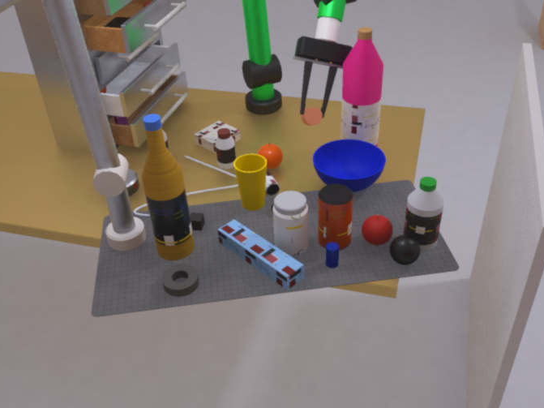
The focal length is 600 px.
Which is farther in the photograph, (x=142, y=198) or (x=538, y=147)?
(x=142, y=198)

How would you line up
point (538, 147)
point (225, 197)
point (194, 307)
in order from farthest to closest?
point (194, 307)
point (225, 197)
point (538, 147)

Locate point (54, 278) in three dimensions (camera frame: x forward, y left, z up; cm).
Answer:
(202.6, 74.0, -25.4)

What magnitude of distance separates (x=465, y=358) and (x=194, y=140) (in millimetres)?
969

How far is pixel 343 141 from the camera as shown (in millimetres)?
1391

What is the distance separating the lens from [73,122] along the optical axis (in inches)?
58.48

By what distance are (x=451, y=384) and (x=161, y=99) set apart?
109.0cm

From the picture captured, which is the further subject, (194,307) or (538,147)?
(194,307)

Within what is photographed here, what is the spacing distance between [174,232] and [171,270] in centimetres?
7.3

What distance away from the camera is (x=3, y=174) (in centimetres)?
146.0

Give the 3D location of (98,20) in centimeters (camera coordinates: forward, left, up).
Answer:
(147.8, 43.0, 45.4)

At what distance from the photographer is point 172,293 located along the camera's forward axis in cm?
110.8

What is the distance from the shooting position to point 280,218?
1.127 meters

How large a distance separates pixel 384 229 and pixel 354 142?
296 mm

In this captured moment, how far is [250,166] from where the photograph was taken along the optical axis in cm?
129.8

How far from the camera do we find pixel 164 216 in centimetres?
111.9

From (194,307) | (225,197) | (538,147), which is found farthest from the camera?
(194,307)

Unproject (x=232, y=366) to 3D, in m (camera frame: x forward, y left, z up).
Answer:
(1.714, 0.114, -0.463)

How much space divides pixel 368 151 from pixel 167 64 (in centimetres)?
60.2

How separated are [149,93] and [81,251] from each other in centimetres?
87.5

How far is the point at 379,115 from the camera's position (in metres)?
1.376

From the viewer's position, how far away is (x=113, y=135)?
59.28 inches
